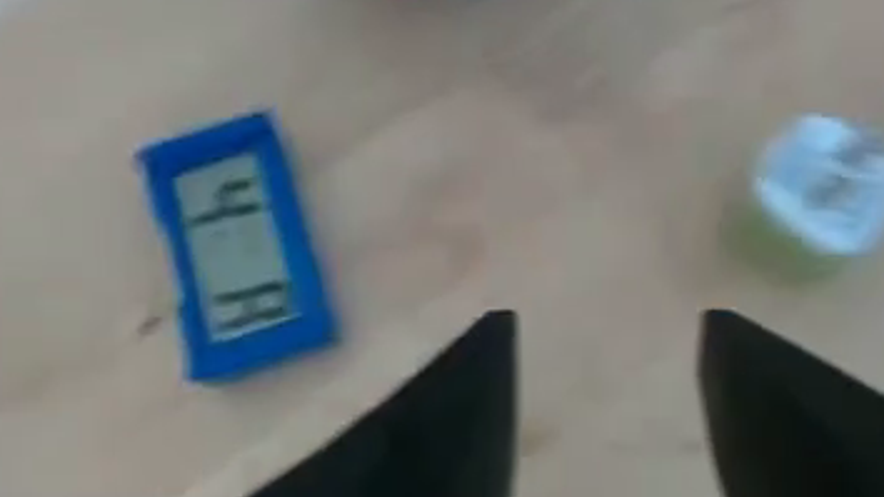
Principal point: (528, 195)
Q: Roughly where is the disc relative to the camera, in cm? Use x forward, y left, z up for the axes and give x, y, z.
A: (18.4, -6.8, 0.1)
